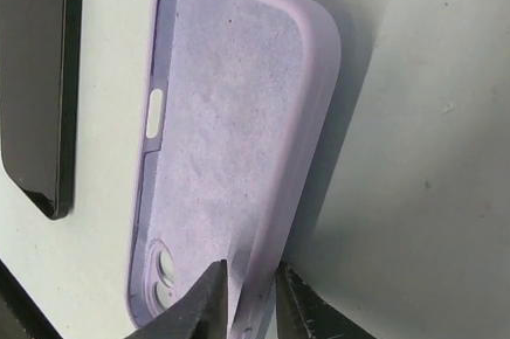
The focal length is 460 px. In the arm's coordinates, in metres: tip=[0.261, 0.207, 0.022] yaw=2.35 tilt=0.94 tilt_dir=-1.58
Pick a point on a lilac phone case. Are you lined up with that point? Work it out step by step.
Lilac phone case: at (246, 52)
Where the gripper would land if lowered straight down: (251, 271)
Error right in the picture ≈ 0.000 m
Error up in the picture ≈ 0.067 m
Picture right, in the arm's axes = (cos(yaw), sin(yaw)) = (cos(2.35), sin(2.35)) = (-0.703, 0.711)
Picture up, in the arm's axes = (-sin(yaw), cos(yaw)) = (-0.711, -0.703)
Move = error right × picture right + error up × picture up = 0.000 × (-0.703, 0.711) + 0.067 × (-0.711, -0.703) = (-0.048, -0.047) m
Target = tip + move = (0.261, 0.207) + (-0.048, -0.047) = (0.213, 0.160) m
Distance to move = √((-0.048)² + (-0.047)²) = 0.067 m
Lined up (within 0.02 m)? 0.067 ≥ 0.02, so no
